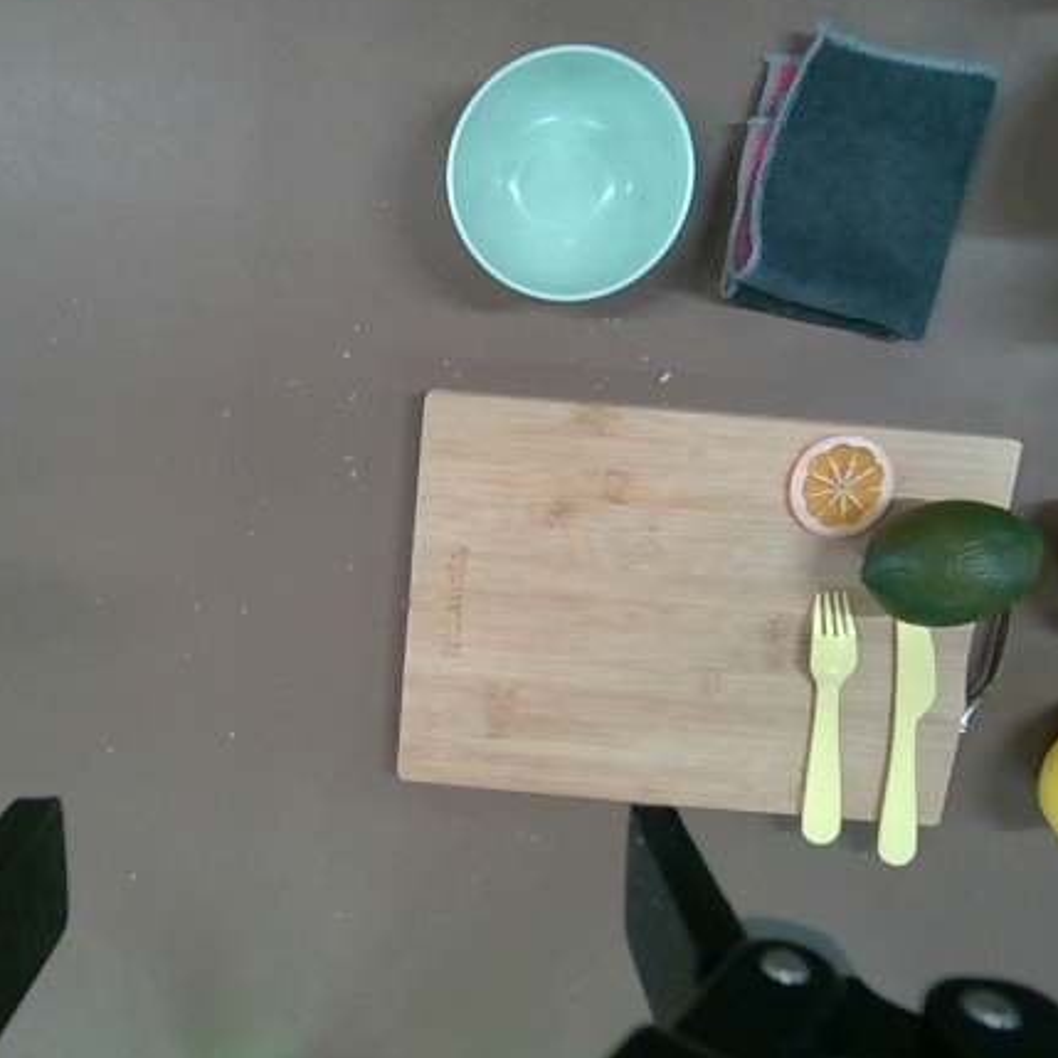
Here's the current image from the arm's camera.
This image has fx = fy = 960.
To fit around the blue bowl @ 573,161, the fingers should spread 12.0 cm.
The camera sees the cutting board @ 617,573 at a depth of 54.4 cm.
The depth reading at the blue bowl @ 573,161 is 49.8 cm.
